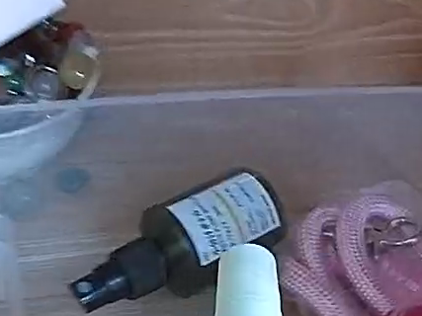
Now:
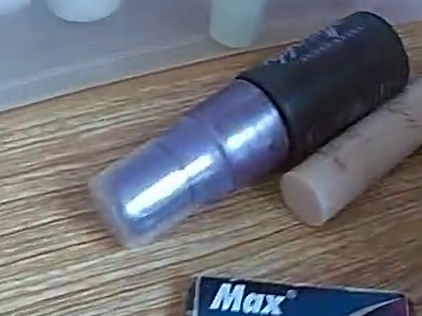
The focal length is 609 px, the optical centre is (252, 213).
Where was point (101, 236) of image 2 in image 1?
out of view
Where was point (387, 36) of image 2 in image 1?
out of view
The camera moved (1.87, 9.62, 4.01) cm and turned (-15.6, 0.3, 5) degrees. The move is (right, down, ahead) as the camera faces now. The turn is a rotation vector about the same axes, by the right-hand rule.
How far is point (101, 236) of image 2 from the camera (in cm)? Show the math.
In image 1: out of view, so can't triangulate
Depth by eye ≈ 14.2 cm
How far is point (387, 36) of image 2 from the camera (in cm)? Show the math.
In image 1: out of view, so can't triangulate
Depth by eye ≈ 15.2 cm
